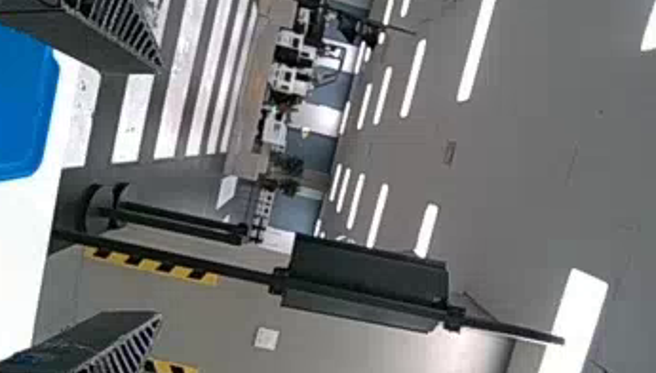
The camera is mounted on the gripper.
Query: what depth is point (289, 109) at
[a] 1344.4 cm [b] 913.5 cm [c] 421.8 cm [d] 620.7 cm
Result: [b] 913.5 cm
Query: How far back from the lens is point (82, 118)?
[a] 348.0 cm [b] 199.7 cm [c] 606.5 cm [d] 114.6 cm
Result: [b] 199.7 cm
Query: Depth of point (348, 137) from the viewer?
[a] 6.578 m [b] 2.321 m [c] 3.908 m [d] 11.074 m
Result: [d] 11.074 m
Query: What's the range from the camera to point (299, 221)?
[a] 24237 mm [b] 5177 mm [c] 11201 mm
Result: [c] 11201 mm
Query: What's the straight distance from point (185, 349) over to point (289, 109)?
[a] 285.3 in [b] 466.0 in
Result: [a] 285.3 in
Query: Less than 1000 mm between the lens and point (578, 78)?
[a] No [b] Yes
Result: [a] No
